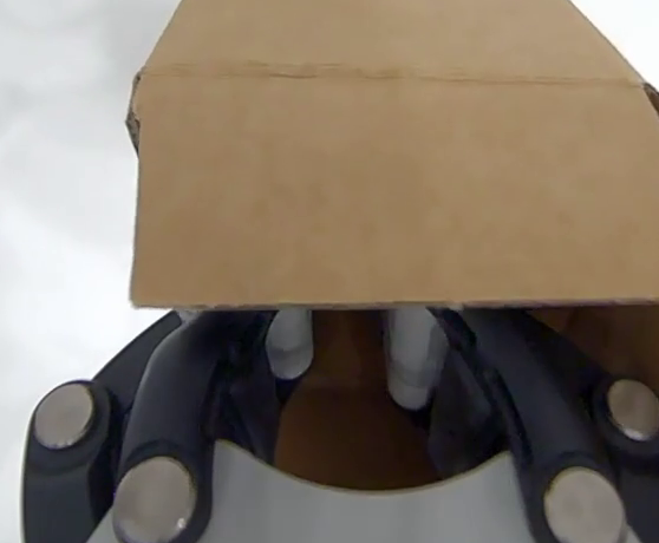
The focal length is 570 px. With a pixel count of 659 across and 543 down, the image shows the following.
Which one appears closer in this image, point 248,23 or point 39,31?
point 248,23

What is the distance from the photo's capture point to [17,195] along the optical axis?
0.213m

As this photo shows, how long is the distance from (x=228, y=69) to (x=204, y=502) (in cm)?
5.4

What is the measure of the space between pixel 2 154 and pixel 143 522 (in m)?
0.177

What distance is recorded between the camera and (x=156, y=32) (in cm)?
16.3

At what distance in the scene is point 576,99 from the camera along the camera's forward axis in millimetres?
77

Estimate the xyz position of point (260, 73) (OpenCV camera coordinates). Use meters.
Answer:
(-0.011, -0.028, 0.080)

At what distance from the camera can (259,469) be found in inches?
2.77

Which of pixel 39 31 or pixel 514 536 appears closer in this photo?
pixel 514 536

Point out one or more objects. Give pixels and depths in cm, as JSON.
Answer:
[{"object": "carton", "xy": [384, 154], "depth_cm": 7.2}]

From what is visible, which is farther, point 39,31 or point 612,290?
point 39,31

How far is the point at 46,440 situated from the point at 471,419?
0.176 feet

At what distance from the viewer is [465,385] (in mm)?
85

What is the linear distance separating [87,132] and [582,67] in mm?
163

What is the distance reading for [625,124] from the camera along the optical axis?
0.074 m

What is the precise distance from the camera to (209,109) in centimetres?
7.6

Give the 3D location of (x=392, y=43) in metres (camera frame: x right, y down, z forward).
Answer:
(0.010, -0.037, 0.087)

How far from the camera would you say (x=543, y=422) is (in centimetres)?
6.8
